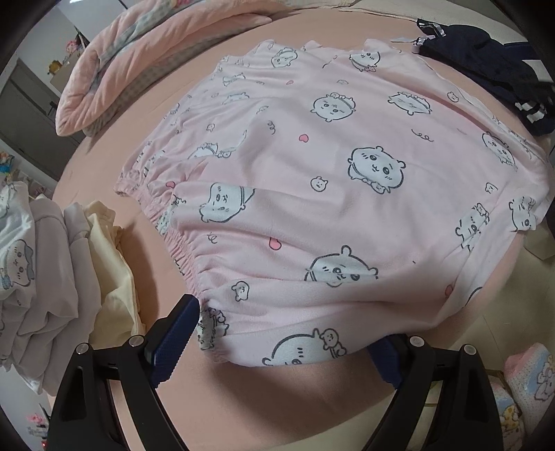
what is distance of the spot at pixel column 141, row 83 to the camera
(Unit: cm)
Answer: approximately 51 centimetres
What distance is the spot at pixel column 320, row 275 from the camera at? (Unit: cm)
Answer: approximately 11 centimetres
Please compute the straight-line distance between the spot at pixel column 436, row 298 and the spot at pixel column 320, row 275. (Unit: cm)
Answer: approximately 7 centimetres
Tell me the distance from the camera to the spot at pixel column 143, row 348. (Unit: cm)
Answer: approximately 6 centimetres
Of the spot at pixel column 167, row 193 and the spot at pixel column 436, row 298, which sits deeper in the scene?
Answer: the spot at pixel column 167, row 193
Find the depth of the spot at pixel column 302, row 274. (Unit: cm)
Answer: approximately 11 centimetres
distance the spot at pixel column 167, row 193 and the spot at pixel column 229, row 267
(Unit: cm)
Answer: approximately 10 centimetres
